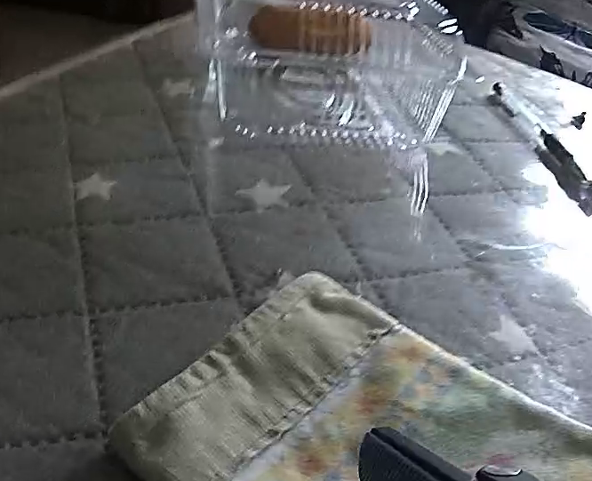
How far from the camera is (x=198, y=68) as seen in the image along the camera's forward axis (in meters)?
0.43

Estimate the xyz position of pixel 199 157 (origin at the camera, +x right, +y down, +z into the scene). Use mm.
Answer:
(-48, -42, 331)

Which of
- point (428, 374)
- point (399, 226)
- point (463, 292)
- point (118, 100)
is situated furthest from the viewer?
point (118, 100)

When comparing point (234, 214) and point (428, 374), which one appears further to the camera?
point (234, 214)

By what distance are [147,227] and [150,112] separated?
0.380 ft

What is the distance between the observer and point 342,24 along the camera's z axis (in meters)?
0.32

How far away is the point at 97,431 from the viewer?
18.8 cm

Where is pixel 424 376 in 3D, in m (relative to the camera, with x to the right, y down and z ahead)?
(0.044, 0.044, 0.216)

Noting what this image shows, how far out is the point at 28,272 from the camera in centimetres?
24.2

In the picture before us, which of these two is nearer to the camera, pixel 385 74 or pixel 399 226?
pixel 399 226

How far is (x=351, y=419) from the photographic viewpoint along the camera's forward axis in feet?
0.66

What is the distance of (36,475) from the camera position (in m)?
0.17

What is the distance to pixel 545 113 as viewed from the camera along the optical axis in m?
0.46

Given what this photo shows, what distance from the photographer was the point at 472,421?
0.676ft

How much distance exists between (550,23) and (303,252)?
1.64 meters

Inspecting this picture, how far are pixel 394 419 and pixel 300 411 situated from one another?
0.03m

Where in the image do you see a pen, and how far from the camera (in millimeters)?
[554,154], 394 millimeters

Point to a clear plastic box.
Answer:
(332,56)

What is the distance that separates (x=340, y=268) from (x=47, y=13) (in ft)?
9.12
